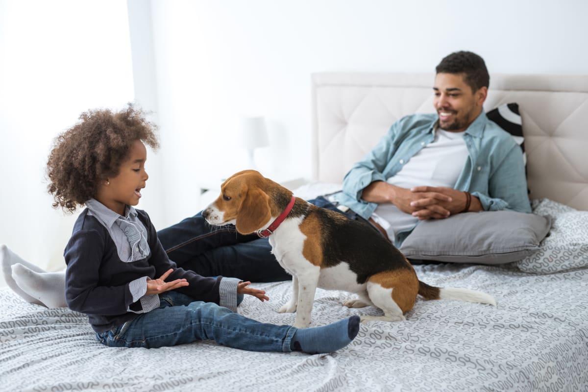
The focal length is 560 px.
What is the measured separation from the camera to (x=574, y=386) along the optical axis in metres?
1.70

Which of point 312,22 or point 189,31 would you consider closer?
point 312,22

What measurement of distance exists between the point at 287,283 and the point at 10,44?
247cm

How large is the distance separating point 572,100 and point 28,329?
242cm

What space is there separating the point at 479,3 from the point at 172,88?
2.53 metres

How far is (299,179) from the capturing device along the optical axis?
146 inches

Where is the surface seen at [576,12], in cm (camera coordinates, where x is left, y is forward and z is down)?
(-131, 258, -85)

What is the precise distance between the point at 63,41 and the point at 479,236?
9.82ft

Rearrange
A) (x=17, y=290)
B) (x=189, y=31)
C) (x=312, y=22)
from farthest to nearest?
(x=189, y=31)
(x=312, y=22)
(x=17, y=290)

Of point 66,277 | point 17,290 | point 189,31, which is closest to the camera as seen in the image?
point 66,277

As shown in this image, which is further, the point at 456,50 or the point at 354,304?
the point at 456,50

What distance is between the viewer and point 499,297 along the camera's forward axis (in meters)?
2.00

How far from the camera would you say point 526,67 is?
109 inches

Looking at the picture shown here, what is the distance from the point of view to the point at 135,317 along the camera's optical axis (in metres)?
1.67

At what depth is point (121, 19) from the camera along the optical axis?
13.7 feet

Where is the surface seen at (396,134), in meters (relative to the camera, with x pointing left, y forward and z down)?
(-0.52, 2.83, -0.31)

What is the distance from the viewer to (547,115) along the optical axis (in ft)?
8.63

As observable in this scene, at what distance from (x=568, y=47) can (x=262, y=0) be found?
2.00 meters

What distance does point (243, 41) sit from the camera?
395cm

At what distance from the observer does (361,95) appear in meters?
3.21

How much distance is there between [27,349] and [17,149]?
88.7 inches

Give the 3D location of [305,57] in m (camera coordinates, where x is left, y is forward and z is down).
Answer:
(-0.08, 3.63, -0.91)

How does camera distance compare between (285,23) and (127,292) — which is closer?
(127,292)
